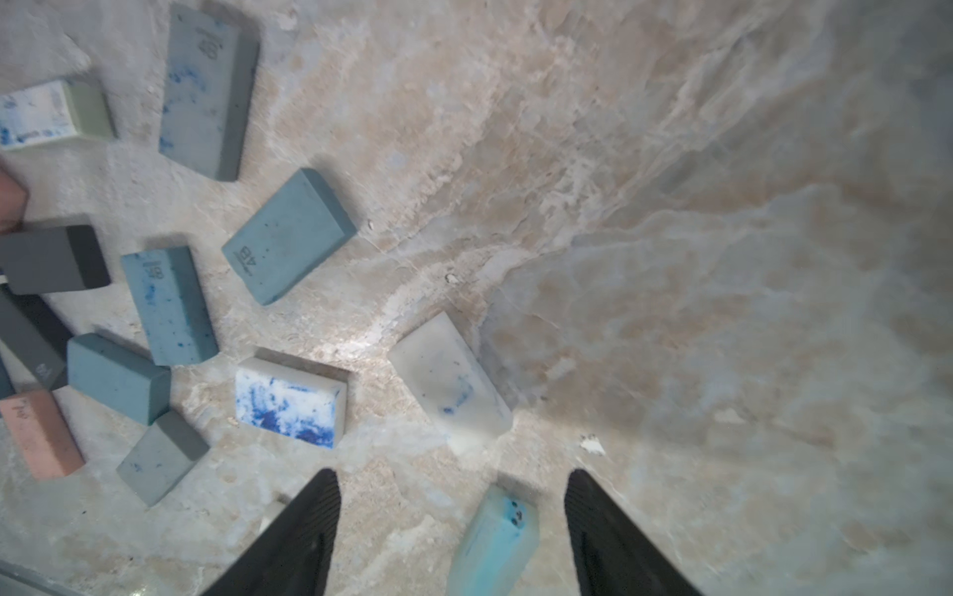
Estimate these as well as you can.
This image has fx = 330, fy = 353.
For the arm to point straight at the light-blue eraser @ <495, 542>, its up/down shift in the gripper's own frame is 4.2 centimeters down.
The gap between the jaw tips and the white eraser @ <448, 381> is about 3.1 centimeters.
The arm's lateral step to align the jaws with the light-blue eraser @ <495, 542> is 1.4 centimeters right.
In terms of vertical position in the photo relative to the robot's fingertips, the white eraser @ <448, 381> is further up.
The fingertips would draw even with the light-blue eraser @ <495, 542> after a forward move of 1.0 centimeters.
